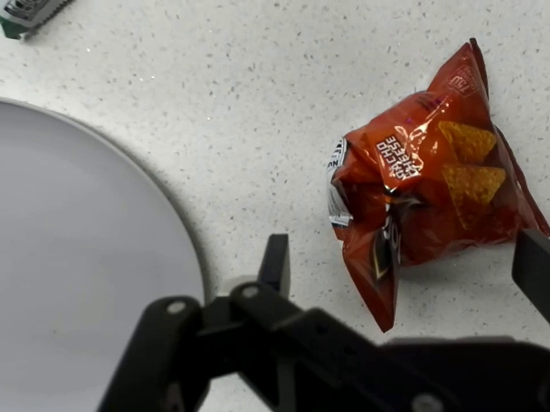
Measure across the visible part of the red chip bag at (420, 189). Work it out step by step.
Real size ≈ 11.8 cm
Endpoints: (336, 238), (505, 140)
Apparent size = √((505 − 336)² + (238 − 140)²) = 195 px
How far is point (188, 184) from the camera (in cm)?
28.4
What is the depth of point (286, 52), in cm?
25.9
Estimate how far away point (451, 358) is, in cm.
8.8
